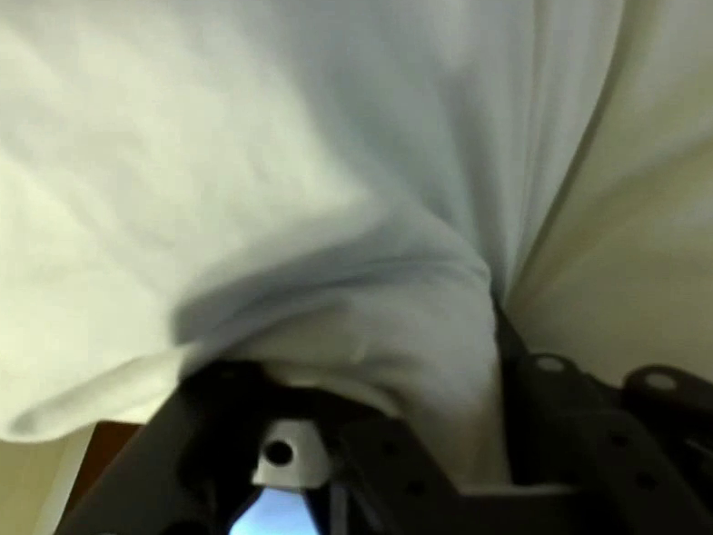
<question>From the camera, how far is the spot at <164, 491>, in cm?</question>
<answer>9.2 cm.</answer>
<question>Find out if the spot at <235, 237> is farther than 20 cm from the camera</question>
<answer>no</answer>
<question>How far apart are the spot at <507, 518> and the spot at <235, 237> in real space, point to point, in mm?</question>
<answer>It's about 68 mm.</answer>
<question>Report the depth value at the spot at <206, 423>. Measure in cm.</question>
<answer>Close to 10.8 cm.</answer>
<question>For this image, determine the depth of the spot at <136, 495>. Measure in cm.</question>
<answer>Approximately 9.2 cm.</answer>
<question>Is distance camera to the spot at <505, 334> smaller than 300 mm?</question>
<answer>yes</answer>
